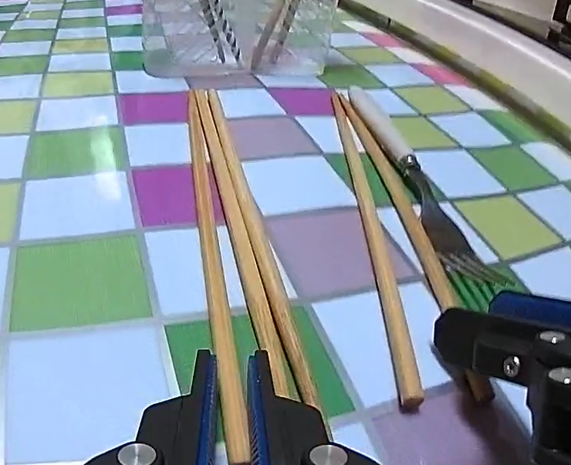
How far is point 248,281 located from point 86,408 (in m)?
0.070

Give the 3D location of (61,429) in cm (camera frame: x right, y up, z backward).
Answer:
(-5.9, -5.3, -10.9)

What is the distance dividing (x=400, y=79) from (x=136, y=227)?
10.88 inches

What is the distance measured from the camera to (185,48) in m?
0.315

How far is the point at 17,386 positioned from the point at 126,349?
3.6cm

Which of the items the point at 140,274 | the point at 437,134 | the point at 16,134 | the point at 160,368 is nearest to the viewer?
the point at 160,368

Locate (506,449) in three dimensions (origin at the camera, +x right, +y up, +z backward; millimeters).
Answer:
(71, -66, -126)

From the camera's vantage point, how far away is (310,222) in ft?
0.662

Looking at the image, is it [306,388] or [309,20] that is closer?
[306,388]

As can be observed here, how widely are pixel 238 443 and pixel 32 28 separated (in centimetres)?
44.3

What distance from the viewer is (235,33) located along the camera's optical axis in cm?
32.4

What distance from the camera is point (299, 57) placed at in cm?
35.1

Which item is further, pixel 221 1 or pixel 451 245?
pixel 221 1

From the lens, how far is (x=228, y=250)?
17.9 cm

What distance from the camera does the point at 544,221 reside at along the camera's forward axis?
235mm

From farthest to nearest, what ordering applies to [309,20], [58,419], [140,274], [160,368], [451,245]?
[309,20], [451,245], [140,274], [160,368], [58,419]

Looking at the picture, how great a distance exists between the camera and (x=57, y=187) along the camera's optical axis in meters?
0.196

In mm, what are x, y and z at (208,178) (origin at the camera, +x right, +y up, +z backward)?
(-35, 25, -216)

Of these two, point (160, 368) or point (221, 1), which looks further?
point (221, 1)

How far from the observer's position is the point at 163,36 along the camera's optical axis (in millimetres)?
305

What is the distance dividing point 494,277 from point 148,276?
5.59 inches

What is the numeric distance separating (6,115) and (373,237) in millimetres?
218

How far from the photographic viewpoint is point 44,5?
0.482 m
